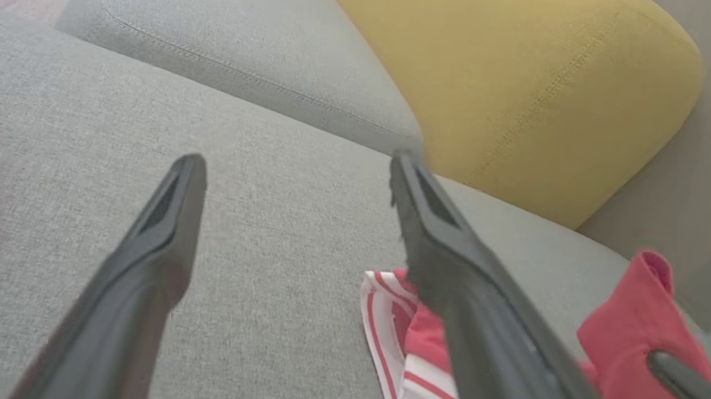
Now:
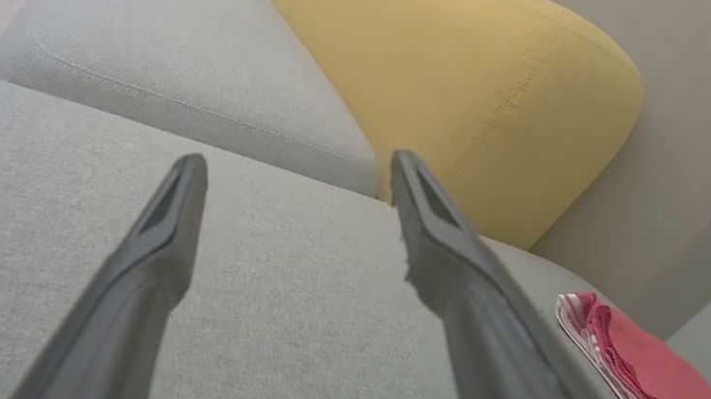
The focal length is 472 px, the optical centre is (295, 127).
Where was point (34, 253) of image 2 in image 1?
[125, 186]
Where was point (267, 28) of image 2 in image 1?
[317, 2]
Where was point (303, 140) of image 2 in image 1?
[352, 111]
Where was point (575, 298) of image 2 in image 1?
[624, 272]
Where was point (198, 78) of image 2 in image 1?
[254, 46]
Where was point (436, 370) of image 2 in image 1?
hidden
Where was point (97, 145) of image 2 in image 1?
[170, 99]
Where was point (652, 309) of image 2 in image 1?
[700, 296]
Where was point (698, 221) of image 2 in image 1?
out of view
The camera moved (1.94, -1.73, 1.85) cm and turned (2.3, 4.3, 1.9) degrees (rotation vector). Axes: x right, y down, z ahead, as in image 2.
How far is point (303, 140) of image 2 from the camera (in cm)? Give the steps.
Match in image 1: (352, 111)
Lens distortion: small
Corrected for the turn = (352, 111) rotated by (-2.3, -4.3, -1.9) degrees = (316, 129)
Shift in x = 316 − 303 = 13 px
Pixels from centre = 316 − 295 = 21 px
Depth = (focal length × move right − pixels from centre × move ahead) ÷ shift = (472 × 1.94 − 21 × 1.85) ÷ 13 = (915.68 − 38.85) ÷ 13 = 876.83 ÷ 13 = 67.4 cm
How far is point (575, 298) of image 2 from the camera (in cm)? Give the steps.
Match in image 1: (624, 272)
Lens distortion: small
Corrected for the turn = (624, 272) rotated by (-2.3, -4.3, -1.9) degrees = (582, 275)
Shift in y = 275 − 298 = -23 px
Pixels from centre = 275 − 127 = 148 px
Depth = (focal length × move down − pixels from centre × move ahead) ÷ shift = (472 × (-1.73) − 148 × 1.85) ÷ (-23) = (-816.56 − 273.8) ÷ (-23) = -1090.36 ÷ (-23) = 47.4 cm
